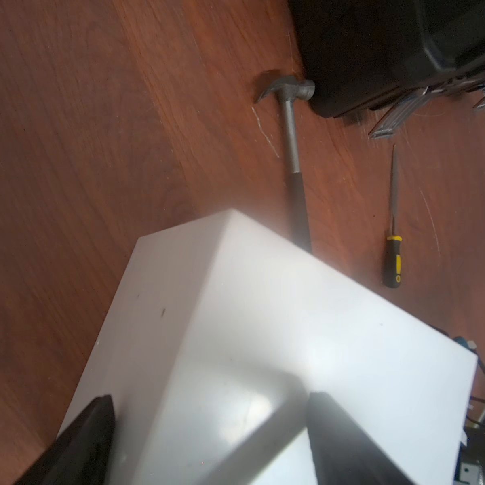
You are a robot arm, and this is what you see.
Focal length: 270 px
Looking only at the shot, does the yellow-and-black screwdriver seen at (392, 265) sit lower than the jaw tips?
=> No.
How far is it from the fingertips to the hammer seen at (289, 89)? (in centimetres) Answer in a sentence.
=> The straight-line distance between the gripper tips and the hammer seen at (289, 89) is 26.1 centimetres.
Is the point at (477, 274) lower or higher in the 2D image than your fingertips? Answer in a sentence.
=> The point at (477, 274) is higher in the 2D image.
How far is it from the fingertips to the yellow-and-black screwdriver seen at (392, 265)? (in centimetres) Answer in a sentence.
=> The straight-line distance between the gripper tips and the yellow-and-black screwdriver seen at (392, 265) is 32.7 centimetres.
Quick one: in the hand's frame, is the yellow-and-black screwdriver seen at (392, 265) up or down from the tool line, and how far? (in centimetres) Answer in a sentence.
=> The gripper's vertical error to the yellow-and-black screwdriver seen at (392, 265), expressed in its own frame, is 8.2 centimetres down.
